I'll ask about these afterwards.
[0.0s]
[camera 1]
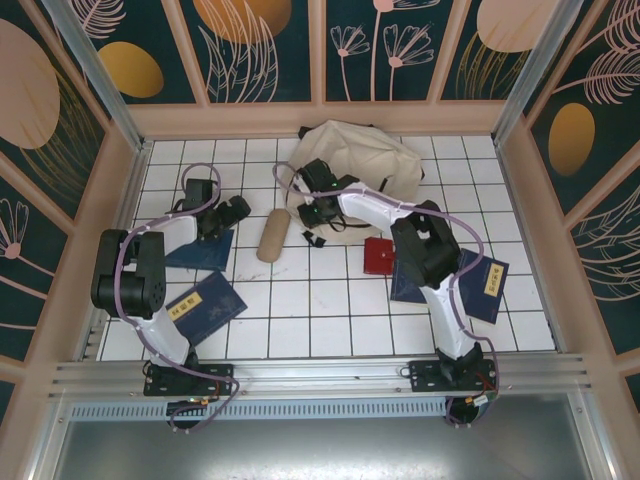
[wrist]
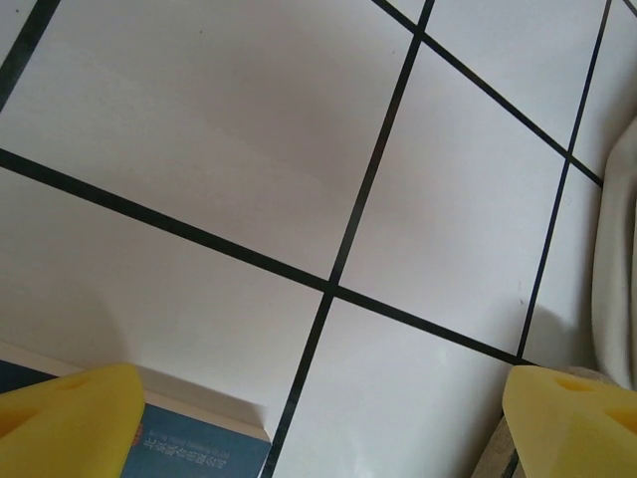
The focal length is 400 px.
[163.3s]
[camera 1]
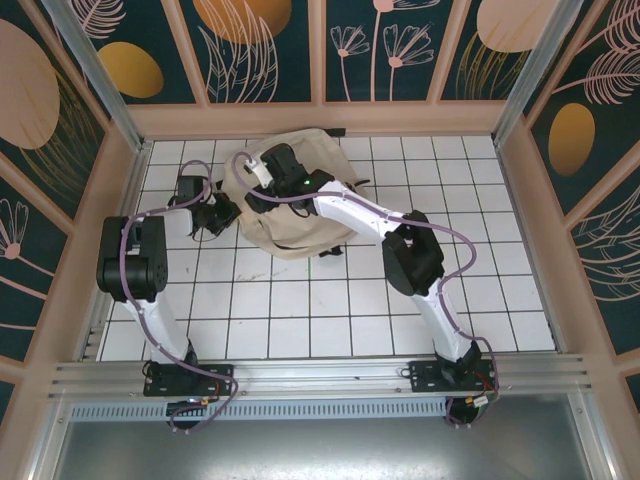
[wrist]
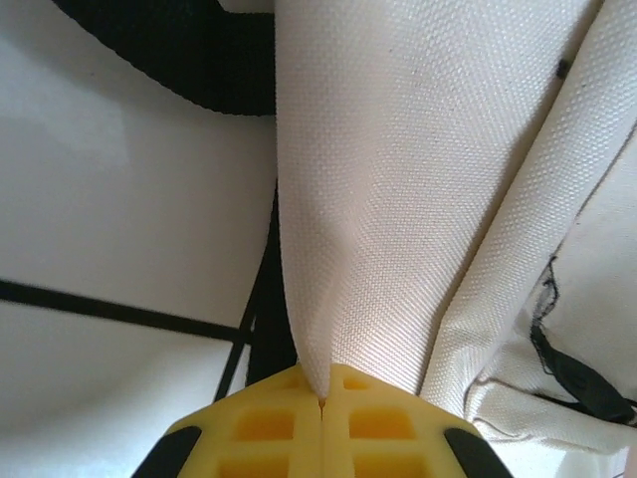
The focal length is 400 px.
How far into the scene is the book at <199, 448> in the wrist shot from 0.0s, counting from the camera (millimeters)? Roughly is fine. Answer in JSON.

{"value_mm": 103}

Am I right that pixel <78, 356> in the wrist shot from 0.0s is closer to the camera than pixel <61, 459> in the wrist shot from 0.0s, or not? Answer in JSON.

{"value": false}

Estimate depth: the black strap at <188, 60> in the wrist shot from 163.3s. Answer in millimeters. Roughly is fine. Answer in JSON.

{"value_mm": 76}

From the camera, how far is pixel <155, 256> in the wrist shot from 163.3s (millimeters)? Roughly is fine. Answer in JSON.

{"value_mm": 89}

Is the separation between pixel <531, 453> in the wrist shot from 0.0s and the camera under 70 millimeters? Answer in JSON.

{"value": false}

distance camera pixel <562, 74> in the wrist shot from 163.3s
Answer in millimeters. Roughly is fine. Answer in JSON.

{"value_mm": 83}

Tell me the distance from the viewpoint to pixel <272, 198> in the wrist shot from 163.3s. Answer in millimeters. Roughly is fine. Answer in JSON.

{"value_mm": 108}

